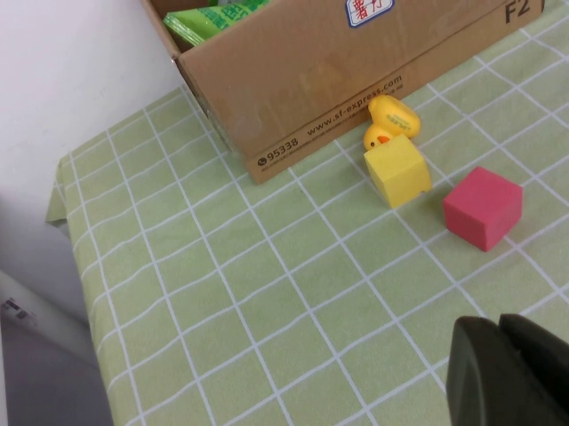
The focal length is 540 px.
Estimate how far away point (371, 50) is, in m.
0.439
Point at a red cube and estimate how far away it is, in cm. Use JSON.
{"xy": [483, 208], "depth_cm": 37.3}
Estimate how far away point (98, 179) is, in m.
0.584
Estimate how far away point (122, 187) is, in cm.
56.4
